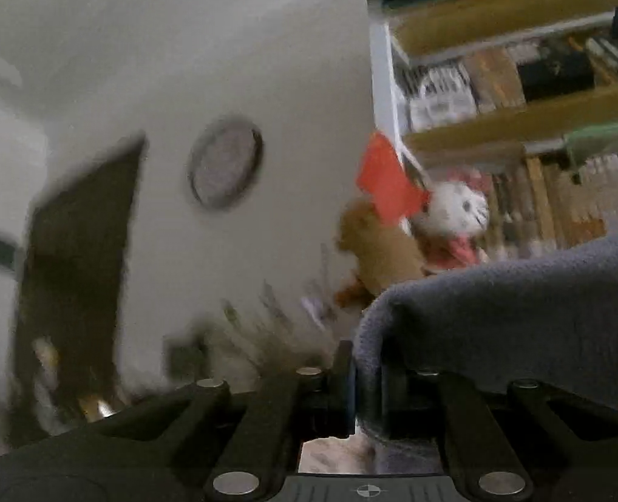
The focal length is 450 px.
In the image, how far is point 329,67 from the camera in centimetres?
128.2

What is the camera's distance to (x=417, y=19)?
828 millimetres

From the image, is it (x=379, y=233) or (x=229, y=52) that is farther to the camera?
(x=229, y=52)

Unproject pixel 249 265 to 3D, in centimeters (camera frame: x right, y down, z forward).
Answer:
(-16.1, 4.0, 122.8)

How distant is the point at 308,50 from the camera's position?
4.484 ft

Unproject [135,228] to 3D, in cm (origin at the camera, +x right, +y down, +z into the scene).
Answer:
(-65.1, -8.0, 161.3)

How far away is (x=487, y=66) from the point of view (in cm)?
79.3

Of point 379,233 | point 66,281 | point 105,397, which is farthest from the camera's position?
point 66,281

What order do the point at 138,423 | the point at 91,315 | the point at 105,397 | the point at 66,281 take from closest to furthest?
1. the point at 138,423
2. the point at 105,397
3. the point at 91,315
4. the point at 66,281

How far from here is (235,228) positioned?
1.301 meters

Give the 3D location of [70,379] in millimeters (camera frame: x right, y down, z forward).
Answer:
(-997, 520, 1634)

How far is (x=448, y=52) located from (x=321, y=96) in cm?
47.6

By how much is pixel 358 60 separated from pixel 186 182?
0.697 m

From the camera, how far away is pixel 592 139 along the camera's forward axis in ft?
2.026

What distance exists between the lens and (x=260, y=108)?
4.596 ft

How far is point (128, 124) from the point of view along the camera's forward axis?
1.885 meters

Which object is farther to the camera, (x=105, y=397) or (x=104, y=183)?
(x=104, y=183)

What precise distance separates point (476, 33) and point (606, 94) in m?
0.352

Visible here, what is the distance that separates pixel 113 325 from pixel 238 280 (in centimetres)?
64.1

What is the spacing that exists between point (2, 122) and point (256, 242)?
1.969 m

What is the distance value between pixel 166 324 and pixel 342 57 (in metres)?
0.974

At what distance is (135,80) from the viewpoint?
185.5cm

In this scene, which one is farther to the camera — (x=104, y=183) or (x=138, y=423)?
(x=104, y=183)
